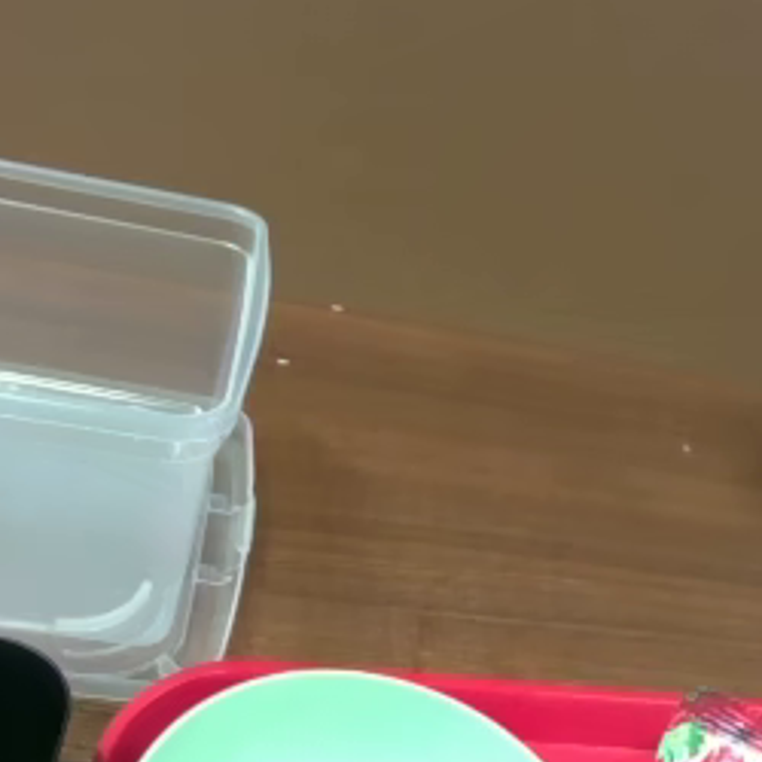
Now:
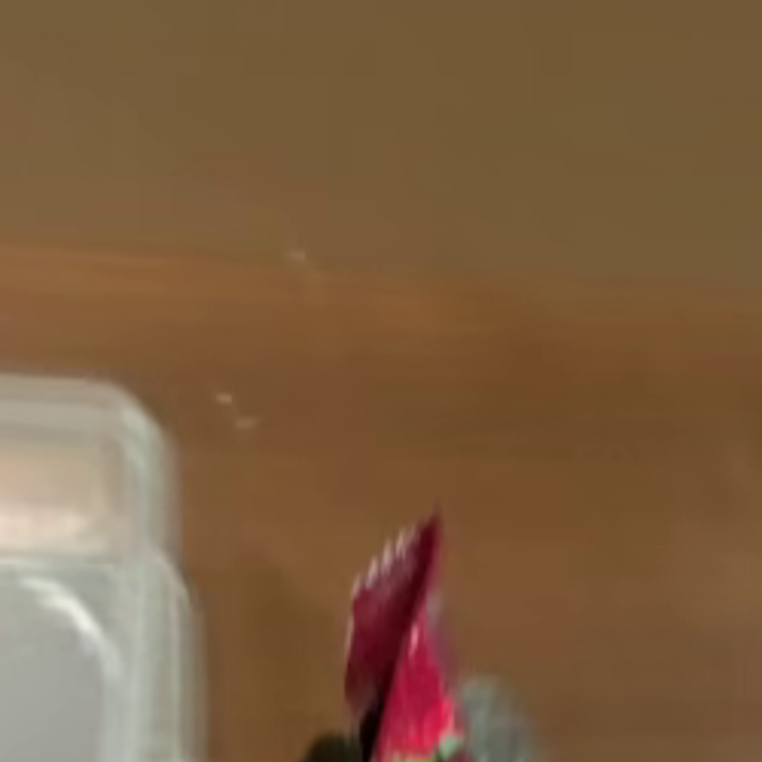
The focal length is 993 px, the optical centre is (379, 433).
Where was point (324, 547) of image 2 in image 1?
[355, 438]
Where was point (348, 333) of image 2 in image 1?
[372, 345]
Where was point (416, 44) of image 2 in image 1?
[437, 112]
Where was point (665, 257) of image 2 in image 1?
[615, 317]
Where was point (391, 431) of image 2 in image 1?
[407, 392]
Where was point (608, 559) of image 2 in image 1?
[582, 477]
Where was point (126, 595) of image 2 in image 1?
[203, 422]
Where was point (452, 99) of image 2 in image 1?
[460, 158]
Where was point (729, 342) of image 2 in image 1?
[670, 390]
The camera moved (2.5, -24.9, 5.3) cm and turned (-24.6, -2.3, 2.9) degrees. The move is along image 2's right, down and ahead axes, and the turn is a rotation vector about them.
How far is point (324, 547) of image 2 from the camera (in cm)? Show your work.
Same point in image 1: (355, 438)
Lens distortion: small
Without the rotation = (355, 438) rotated by (24.6, 2.3, -2.9) degrees = (384, -15)
Shift in y = -15 − 547 = -562 px
Pixels from centre = -15 − 433 = -448 px
Depth = (focal length × move down − pixels from centre × move ahead) / shift = (993 × (-24.9) − (-448) × 5.3) / (-562) = (-24725.7 − (-2374.4)) / (-562) = -22351.3 / (-562) = 39.8 cm
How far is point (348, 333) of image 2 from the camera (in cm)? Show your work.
Same point in image 1: (372, 345)
Lens distortion: small
Without the rotation = (372, 345) rotated by (24.6, 2.3, -2.9) degrees = (397, -133)
Shift in y = -133 − 333 = -466 px
Pixels from centre = -133 − 433 = -566 px
Depth = (focal length × move down − pixels from centre × move ahead) / shift = (993 × (-24.9) − (-566) × 5.3) / (-466) = (-24725.7 − (-2999.8)) / (-466) = -21725.9 / (-466) = 46.6 cm
